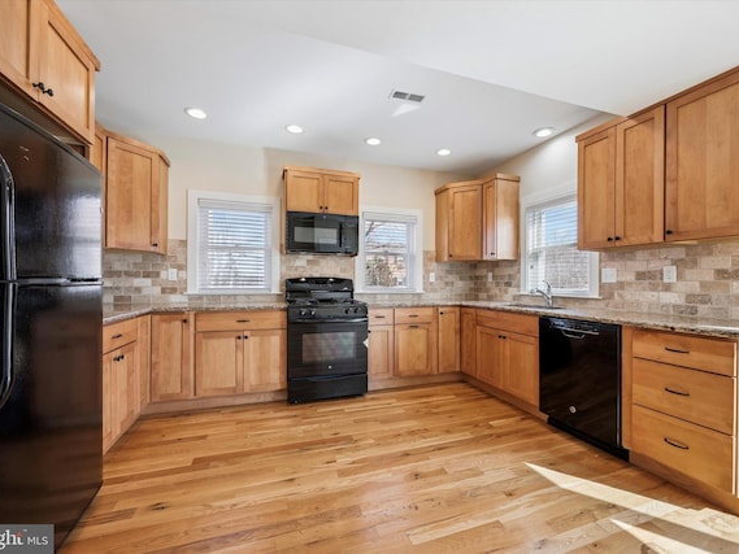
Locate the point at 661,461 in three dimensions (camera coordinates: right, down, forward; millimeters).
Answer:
(1615, 1017, 1816)

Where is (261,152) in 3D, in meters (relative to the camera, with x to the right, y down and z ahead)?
(-1.14, -1.33, 3.63)

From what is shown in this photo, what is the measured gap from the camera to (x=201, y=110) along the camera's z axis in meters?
2.87

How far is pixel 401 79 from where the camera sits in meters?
2.34

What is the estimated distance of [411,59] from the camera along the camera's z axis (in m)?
1.81

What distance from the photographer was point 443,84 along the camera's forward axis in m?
2.40

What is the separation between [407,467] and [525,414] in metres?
1.36

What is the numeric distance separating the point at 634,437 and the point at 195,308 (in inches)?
130

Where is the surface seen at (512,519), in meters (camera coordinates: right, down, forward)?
(0.68, 1.14, 1.57)

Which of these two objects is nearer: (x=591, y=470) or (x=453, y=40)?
(x=453, y=40)

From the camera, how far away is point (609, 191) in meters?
2.45

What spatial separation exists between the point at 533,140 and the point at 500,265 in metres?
1.40

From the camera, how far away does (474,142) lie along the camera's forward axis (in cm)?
342

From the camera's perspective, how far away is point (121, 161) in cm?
282

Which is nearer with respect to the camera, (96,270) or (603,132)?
(96,270)

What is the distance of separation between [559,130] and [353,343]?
2.82 meters

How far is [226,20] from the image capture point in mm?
1844

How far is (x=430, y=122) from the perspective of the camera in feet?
9.84

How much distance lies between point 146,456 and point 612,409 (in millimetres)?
2989

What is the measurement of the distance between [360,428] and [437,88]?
2.61 meters

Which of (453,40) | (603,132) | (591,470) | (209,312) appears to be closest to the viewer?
(453,40)

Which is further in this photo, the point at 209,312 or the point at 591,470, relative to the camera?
the point at 209,312

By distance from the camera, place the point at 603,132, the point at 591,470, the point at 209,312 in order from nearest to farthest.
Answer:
the point at 591,470, the point at 603,132, the point at 209,312
